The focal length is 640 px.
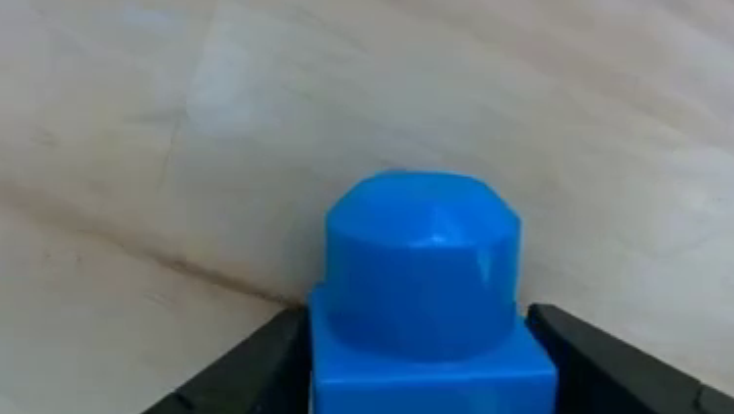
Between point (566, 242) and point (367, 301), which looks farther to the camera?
point (566, 242)

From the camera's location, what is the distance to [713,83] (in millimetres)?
101

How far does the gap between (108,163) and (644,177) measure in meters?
0.085

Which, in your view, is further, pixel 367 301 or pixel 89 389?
pixel 89 389

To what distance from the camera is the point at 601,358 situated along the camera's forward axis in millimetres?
82

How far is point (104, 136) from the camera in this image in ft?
0.315

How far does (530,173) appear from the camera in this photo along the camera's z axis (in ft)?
0.337

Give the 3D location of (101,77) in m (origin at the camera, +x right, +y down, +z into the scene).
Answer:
(-0.039, -0.019, 0.094)

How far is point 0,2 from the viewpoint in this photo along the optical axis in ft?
0.296

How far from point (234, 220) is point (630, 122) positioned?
65 millimetres

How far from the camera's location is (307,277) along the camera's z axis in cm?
10.5

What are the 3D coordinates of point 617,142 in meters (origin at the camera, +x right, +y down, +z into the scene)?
(0.040, -0.010, 0.102)

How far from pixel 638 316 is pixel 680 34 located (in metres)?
0.048

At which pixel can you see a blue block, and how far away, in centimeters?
[432,373], 8.0 centimeters

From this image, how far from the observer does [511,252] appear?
85 millimetres

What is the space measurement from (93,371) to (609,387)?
0.268ft

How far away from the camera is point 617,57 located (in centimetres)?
9.9

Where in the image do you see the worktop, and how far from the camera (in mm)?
(42, 81), 93 mm
